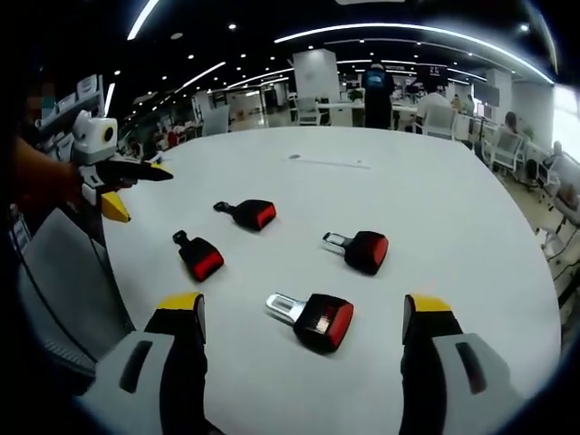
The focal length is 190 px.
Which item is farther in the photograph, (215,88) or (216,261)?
(215,88)

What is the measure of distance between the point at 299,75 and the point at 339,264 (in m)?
5.970

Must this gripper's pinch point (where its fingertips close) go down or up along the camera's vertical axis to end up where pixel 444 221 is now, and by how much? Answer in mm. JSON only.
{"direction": "up", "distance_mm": 46}

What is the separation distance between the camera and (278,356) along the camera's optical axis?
0.150 metres

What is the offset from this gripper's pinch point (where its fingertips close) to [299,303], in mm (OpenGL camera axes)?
(0, -37, -69)

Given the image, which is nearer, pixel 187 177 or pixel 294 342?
pixel 294 342

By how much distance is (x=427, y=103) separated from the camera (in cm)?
150.7

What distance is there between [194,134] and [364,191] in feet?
17.844

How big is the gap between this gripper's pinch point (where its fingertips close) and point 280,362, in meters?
0.087

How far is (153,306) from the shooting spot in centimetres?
19.7

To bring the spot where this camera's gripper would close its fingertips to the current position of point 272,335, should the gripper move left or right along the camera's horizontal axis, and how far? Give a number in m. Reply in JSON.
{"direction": "left", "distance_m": 0.029}

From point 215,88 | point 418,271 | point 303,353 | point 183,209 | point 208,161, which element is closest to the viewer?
point 303,353

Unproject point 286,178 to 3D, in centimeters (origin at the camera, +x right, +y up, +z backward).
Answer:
(-2.4, 9.1, -50.2)

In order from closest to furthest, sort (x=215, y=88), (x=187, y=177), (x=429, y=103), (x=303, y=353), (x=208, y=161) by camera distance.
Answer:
(x=303, y=353) → (x=187, y=177) → (x=208, y=161) → (x=429, y=103) → (x=215, y=88)

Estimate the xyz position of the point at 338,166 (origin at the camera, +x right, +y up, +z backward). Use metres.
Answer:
(0.125, 0.138, -0.542)

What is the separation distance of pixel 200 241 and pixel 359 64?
6844 millimetres

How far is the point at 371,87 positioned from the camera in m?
2.009

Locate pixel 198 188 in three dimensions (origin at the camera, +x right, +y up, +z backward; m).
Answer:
(-0.295, 0.074, -0.529)

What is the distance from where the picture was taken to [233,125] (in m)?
5.272

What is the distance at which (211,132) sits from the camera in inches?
61.11

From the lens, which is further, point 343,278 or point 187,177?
point 187,177

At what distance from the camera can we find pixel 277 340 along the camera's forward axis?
16.6cm

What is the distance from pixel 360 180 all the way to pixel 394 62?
21.267 ft

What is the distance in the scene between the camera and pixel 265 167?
0.607 meters

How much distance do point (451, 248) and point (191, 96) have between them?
7408mm

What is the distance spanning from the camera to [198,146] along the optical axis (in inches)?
48.07

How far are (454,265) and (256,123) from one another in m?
5.889
